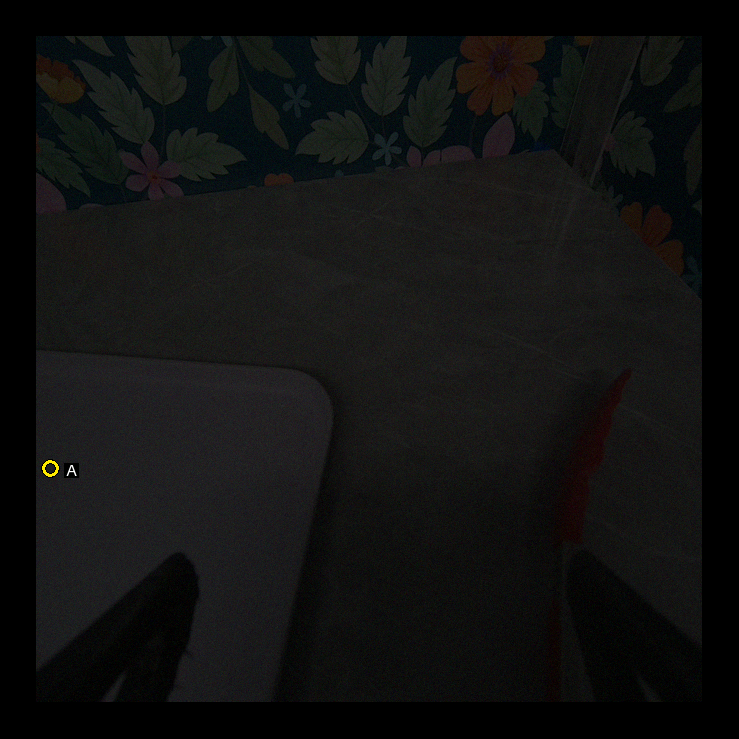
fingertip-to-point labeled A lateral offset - Left: 6.7 in.
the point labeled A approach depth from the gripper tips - 3.6 in.
